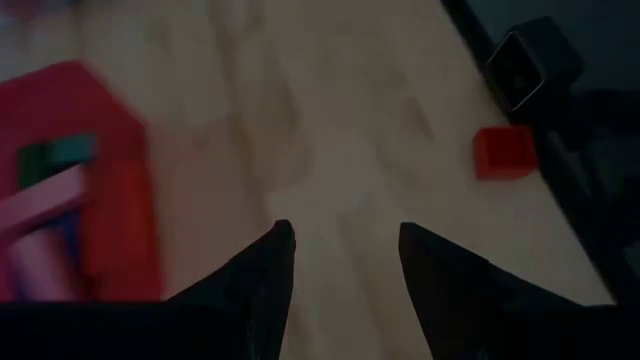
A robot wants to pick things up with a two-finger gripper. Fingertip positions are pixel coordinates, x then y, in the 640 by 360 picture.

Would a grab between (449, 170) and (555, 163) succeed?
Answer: Yes

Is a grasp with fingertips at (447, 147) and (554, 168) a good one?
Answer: Yes

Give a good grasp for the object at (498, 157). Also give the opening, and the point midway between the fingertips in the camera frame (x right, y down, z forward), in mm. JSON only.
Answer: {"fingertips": [[460, 157], [540, 155]], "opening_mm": 55, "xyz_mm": [129, -19, 233]}

